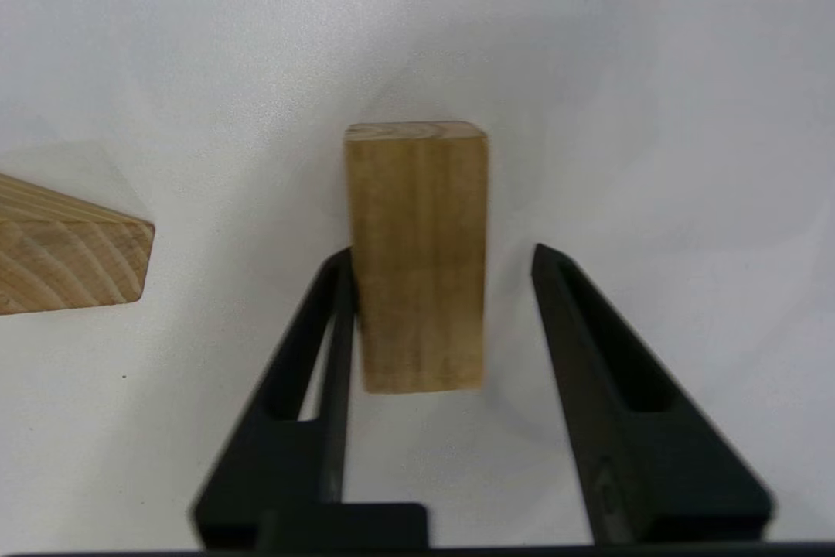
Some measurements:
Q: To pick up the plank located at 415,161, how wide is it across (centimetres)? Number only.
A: 3.2
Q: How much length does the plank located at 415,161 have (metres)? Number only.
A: 0.068
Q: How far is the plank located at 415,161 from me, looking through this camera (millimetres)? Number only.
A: 111
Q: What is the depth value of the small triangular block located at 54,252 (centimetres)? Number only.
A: 11.6
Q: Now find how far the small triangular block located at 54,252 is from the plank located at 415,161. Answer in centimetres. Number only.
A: 8.7
